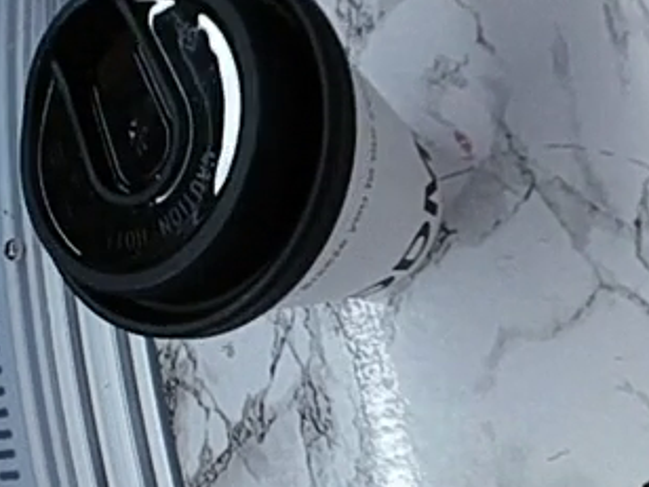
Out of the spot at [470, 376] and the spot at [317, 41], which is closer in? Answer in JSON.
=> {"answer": "spot at [317, 41]"}
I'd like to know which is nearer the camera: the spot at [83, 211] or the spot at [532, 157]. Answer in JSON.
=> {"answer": "spot at [83, 211]"}
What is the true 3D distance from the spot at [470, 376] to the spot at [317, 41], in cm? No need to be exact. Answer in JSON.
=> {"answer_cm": 14}
